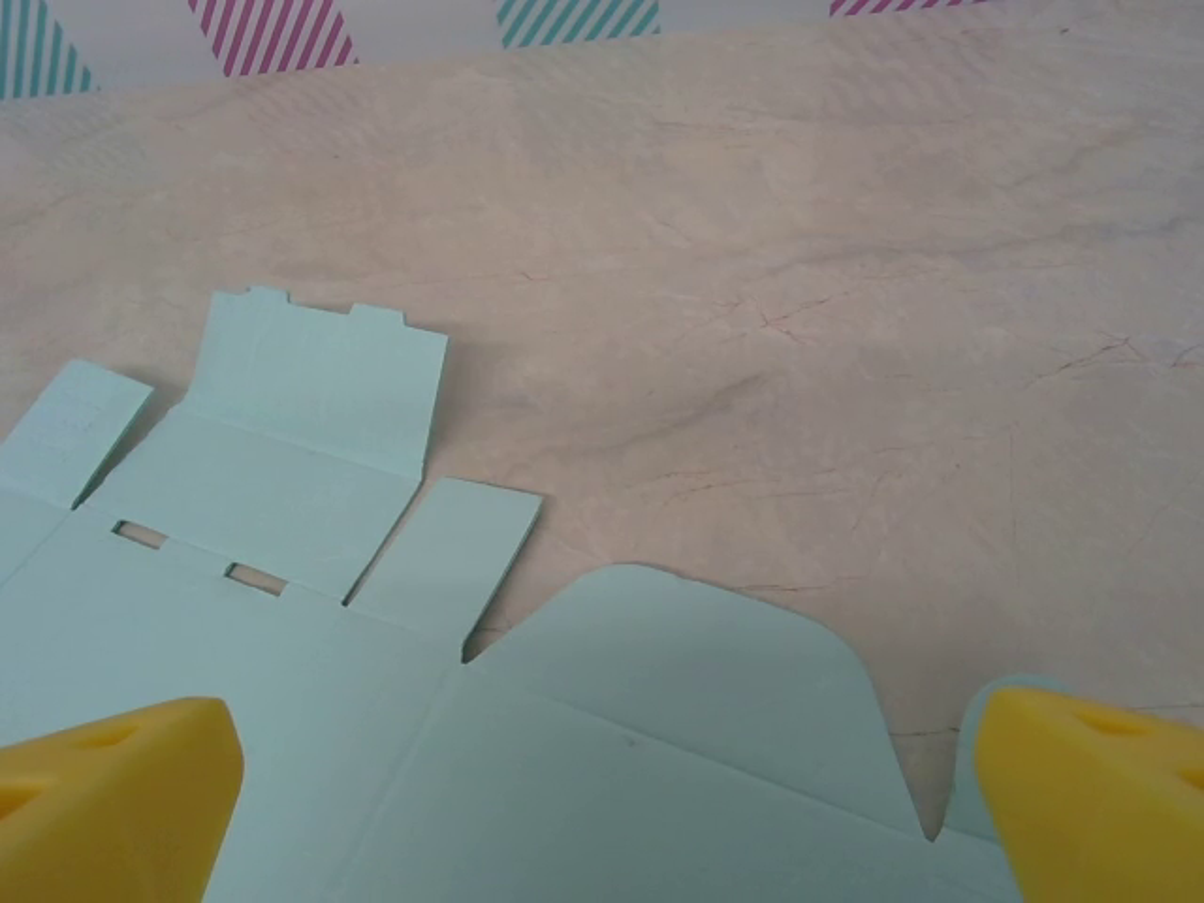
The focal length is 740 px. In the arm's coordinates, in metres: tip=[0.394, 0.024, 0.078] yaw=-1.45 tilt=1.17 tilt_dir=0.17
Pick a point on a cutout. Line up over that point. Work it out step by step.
Cutout: pixel (245, 574)
Going straight down, the gripper lands at: (646, 858)
Error right in the picture ≈ -0.106 m
Error up in the picture ≈ 0.072 m
Picture right, in the arm's axes = (cos(yaw), sin(yaw)) = (cos(-1.45), sin(-1.45)) = (0.121, -0.993)
Picture up, in the arm's axes = (-sin(yaw), cos(yaw)) = (0.993, 0.121)
Move = error right · picture right + error up · picture up = -0.106 · (0.121, -0.993) + 0.072 · (0.993, 0.121) = (0.059, 0.114) m
New position = tip + move = (0.394, 0.024) + (0.059, 0.114) = (0.453, 0.138) m
Distance to move = √(0.059² + 0.114²) = 0.128 m
Lined up already (within 0.02 m)? 0.128 ≥ 0.02, so no
